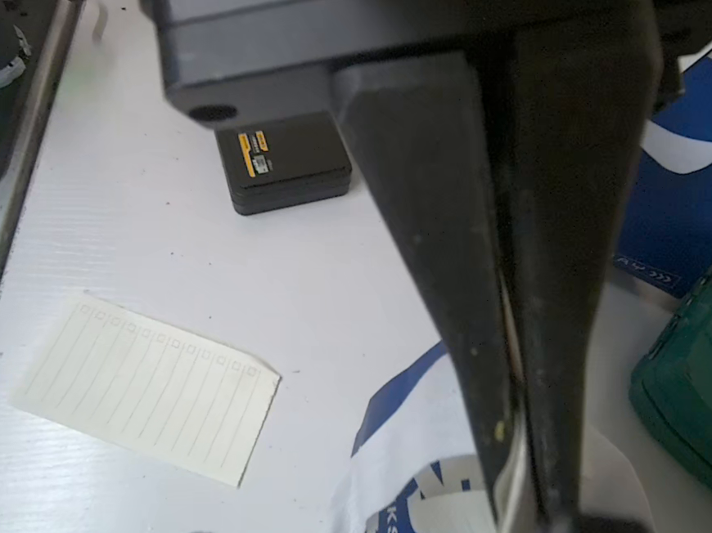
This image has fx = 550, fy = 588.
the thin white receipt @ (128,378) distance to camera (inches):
13.2
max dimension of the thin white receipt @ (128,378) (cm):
14.0
